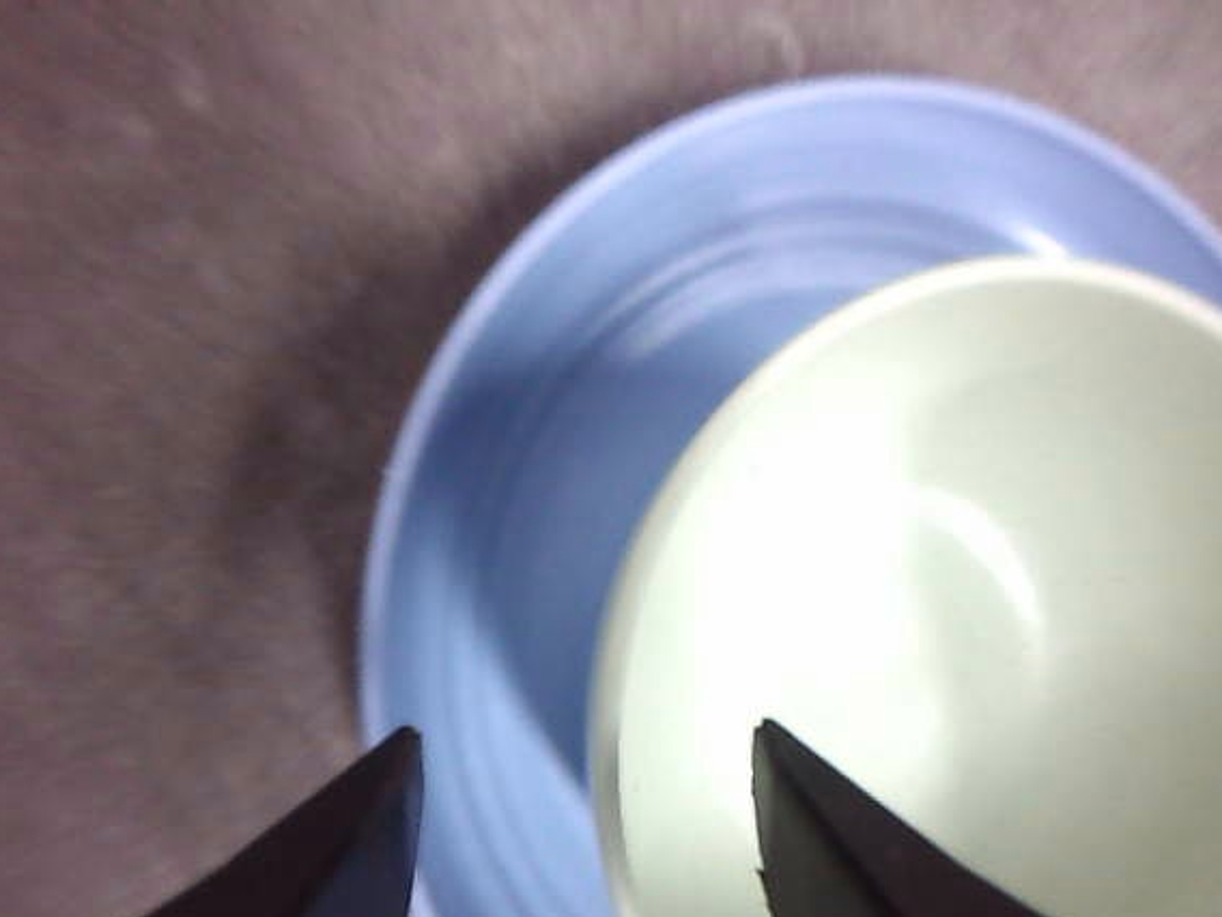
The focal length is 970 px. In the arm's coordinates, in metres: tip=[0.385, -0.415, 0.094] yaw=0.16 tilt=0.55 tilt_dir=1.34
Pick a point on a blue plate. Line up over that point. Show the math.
Blue plate: at (777, 203)
Where the gripper would land: (582, 747)
Error right in the picture ≈ 0.043 m
Error up in the picture ≈ 0.094 m
Picture right, in the arm's axes = (cos(yaw), sin(yaw)) = (cos(0.16), sin(0.16)) = (0.987, 0.159)
Picture up, in the arm's axes = (-sin(yaw), cos(yaw)) = (-0.159, 0.987)
Move = error right × picture right + error up × picture up = 0.043 × (0.987, 0.159) + 0.094 × (-0.159, 0.987) = (0.027, 0.100) m
New position = tip + move = (0.385, -0.415) + (0.027, 0.100) = (0.412, -0.315) m
Distance to move = √(0.027² + 0.100²) = 0.104 m
Already lined up (within 0.02 m)? 0.104 ≥ 0.02, so no
